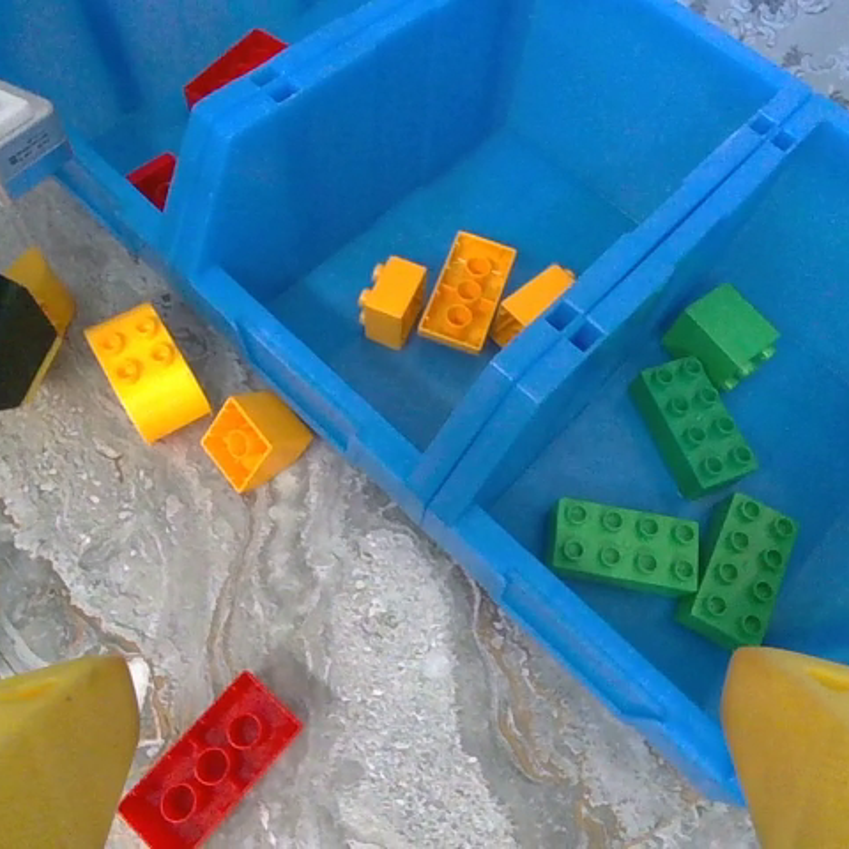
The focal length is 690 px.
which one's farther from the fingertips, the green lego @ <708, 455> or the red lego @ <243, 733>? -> the green lego
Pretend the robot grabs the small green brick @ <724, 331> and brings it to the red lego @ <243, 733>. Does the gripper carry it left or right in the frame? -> left
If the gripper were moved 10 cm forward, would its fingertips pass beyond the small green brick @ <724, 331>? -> no
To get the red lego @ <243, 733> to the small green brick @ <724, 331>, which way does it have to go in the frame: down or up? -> up
